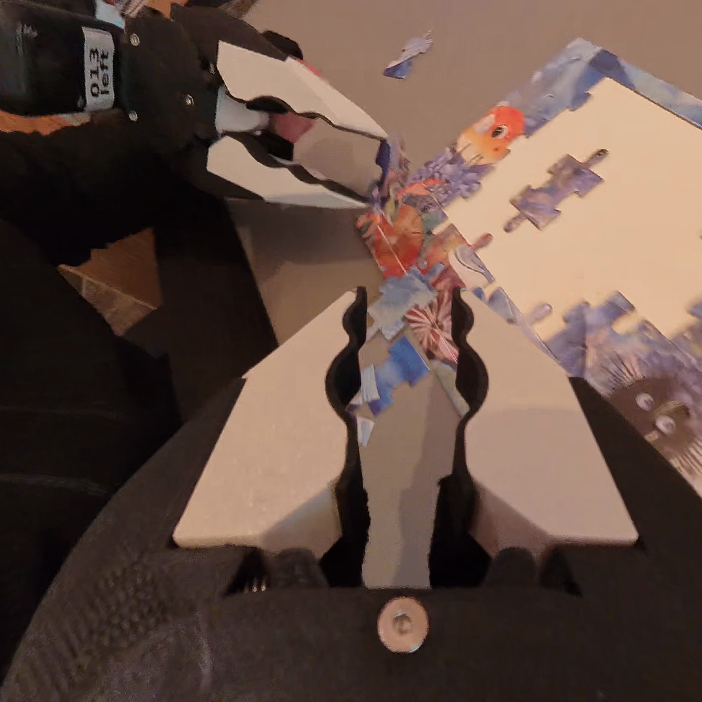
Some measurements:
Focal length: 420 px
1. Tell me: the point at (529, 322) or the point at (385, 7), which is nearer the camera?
The point at (529, 322).
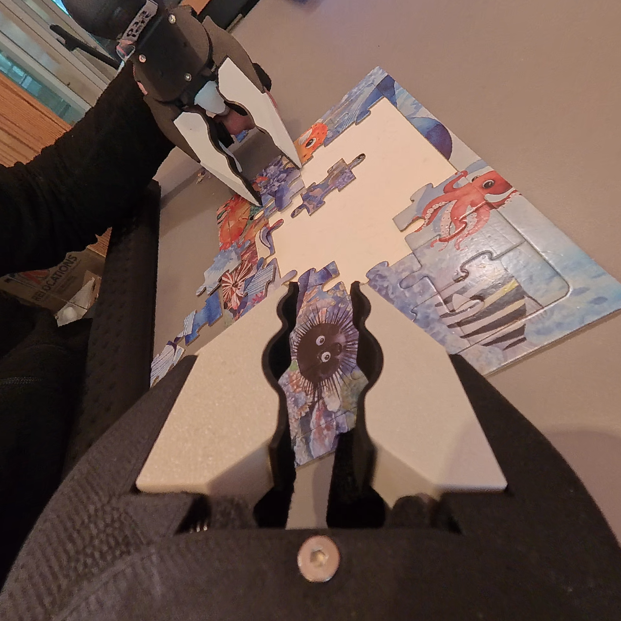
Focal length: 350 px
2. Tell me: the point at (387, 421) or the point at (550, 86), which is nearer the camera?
The point at (387, 421).
